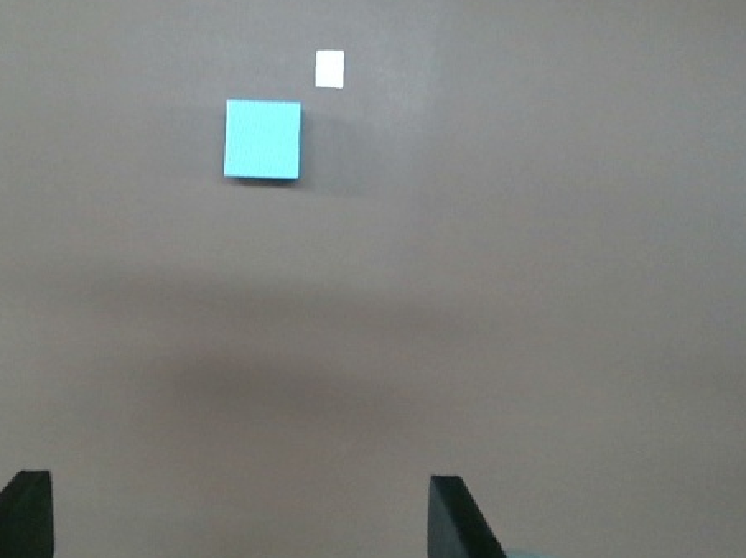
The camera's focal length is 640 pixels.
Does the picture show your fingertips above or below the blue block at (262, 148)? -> Below
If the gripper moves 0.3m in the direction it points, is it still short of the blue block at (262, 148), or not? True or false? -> True
